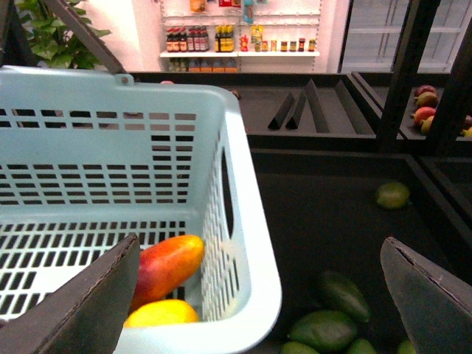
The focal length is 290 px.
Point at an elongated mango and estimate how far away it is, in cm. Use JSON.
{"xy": [169, 262], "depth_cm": 31.3}
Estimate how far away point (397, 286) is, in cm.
9.1
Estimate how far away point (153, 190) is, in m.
0.401
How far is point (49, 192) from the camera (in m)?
0.401
